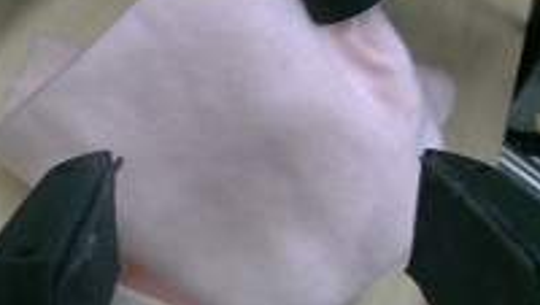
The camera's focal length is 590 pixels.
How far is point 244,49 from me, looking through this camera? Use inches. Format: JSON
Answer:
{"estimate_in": 4.7}
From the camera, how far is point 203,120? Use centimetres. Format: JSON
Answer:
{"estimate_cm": 12.3}
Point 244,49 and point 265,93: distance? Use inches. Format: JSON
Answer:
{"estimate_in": 0.4}
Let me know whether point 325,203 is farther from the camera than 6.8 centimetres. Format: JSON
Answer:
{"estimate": true}
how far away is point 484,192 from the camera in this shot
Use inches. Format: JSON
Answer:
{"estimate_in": 3.5}
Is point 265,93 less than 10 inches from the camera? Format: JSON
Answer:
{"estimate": true}
